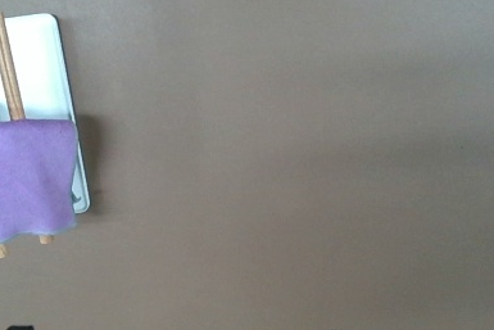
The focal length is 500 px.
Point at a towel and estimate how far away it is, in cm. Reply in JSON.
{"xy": [18, 165], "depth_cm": 49.1}
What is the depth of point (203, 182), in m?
0.613
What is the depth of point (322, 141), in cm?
59.7
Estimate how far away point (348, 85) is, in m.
0.579
